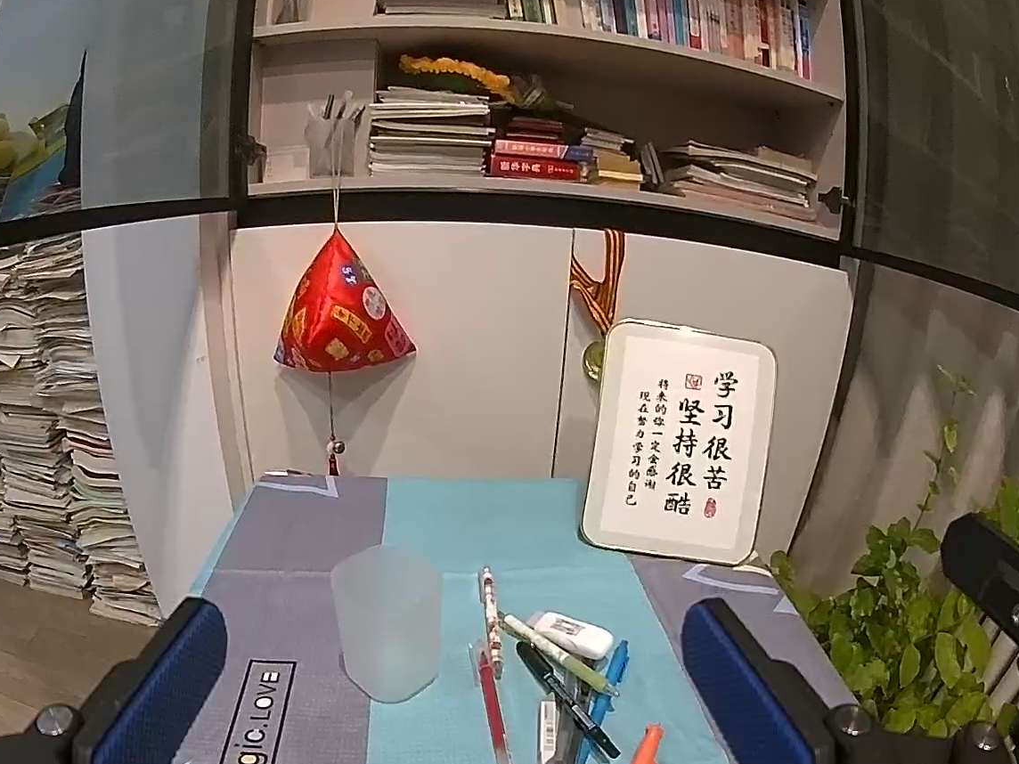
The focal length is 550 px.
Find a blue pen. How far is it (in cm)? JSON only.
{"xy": [615, 671], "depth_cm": 39.3}
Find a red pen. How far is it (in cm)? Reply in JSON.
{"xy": [481, 646], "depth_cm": 42.8}
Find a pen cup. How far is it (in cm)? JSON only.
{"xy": [387, 590], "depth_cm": 38.5}
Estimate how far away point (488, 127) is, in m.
0.748
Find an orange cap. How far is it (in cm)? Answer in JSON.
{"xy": [644, 763], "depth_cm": 30.6}
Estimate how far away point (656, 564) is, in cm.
53.2
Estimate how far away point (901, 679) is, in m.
0.501
